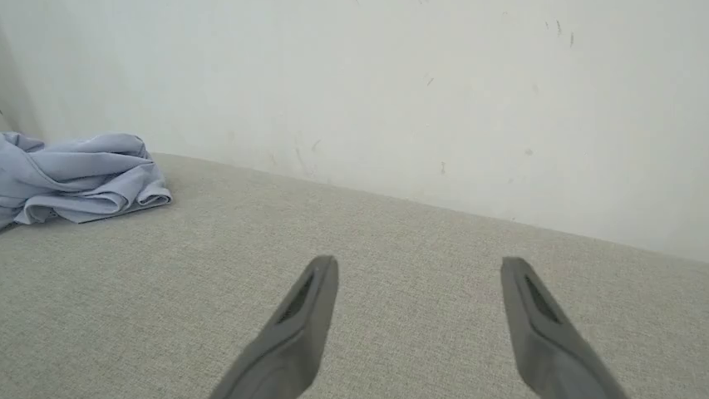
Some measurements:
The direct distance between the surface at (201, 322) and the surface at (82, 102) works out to thirty-three inches.
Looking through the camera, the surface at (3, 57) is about forty inches away.
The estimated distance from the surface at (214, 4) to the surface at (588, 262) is twenty-six inches.
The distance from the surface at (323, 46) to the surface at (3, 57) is thirty-three inches.
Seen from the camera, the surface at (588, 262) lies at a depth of fifteen inches.
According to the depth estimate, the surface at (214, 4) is twenty-seven inches from the camera.
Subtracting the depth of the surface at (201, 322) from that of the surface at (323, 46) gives thirteen inches.
